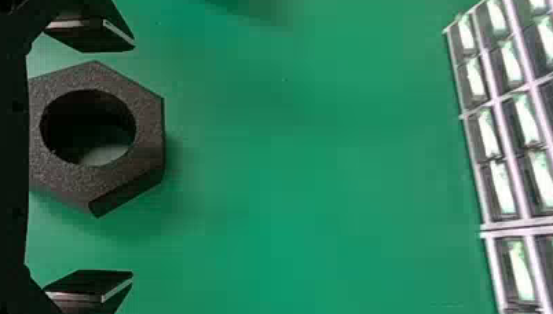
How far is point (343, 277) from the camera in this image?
11.42 inches

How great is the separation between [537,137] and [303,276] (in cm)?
30.9

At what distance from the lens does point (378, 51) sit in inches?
16.15

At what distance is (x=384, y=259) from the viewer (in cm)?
31.1

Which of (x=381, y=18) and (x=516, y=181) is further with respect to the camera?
(x=381, y=18)

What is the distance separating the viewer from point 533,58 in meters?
0.360

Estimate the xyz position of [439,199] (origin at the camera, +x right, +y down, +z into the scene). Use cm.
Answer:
(20.3, 5.2, 36.7)

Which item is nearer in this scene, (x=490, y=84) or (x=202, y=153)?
(x=202, y=153)

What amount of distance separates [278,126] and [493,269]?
312 millimetres

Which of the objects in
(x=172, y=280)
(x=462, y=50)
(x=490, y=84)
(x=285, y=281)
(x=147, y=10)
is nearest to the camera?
(x=172, y=280)

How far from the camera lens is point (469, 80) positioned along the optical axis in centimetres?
41.9

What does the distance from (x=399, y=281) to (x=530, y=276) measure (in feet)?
0.483

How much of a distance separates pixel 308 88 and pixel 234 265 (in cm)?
21.4

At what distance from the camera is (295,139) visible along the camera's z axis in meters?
0.327

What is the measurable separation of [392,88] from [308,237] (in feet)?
0.771

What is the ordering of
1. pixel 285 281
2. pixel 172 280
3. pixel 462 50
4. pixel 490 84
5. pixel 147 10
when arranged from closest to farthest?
pixel 172 280
pixel 285 281
pixel 147 10
pixel 490 84
pixel 462 50

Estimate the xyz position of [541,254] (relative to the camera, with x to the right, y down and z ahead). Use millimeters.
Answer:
(284, 104, 312)

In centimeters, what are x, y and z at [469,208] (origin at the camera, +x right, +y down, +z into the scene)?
(25.1, 6.7, 38.1)

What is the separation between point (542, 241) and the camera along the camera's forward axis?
313 millimetres

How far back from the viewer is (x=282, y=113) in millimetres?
335

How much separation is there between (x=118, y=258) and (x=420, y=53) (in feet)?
1.526

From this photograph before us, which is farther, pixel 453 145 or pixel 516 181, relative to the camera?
pixel 453 145

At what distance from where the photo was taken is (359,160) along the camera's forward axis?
341mm
